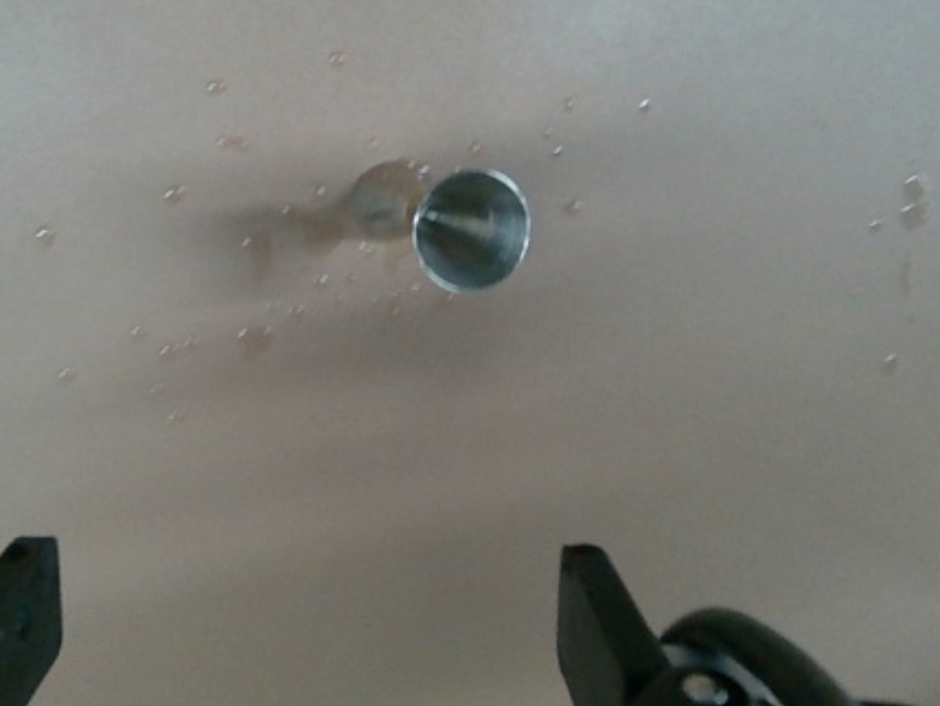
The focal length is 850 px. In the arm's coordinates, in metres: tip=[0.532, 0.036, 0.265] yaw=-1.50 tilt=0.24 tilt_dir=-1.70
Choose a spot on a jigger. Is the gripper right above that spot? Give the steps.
Jigger: at (472, 226)
Going straight down, the gripper lands at: (215, 322)
Gap right in the image ≈ 0.096 m
Gap up in the image ≈ 0.052 m
Image right, in the arm's axes = (cos(yaw), sin(yaw)) = (cos(-1.50), sin(-1.50)) = (0.071, -0.997)
Image up, in the arm's axes = (-sin(yaw), cos(yaw)) = (0.997, 0.071)
Move = gap right × image right + gap up × image up = 0.096 × (0.071, -0.997) + 0.052 × (0.997, 0.071) = (0.059, -0.092) m
New position = tip + move = (0.532, 0.036) + (0.059, -0.092) = (0.591, -0.056) m
Length of the move = √(0.059² + (-0.092)²) = 0.109 m
Lined up (within 0.02 m)? 0.109 ≥ 0.02, so no
